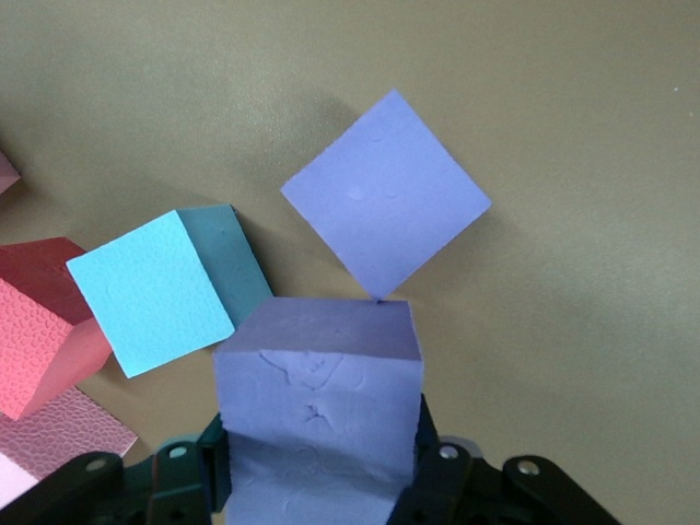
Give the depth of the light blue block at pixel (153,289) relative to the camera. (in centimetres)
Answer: Approx. 18.5 cm.
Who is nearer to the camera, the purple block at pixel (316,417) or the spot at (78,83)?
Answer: The purple block at pixel (316,417).
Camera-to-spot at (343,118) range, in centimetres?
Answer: Approx. 22.4 cm.
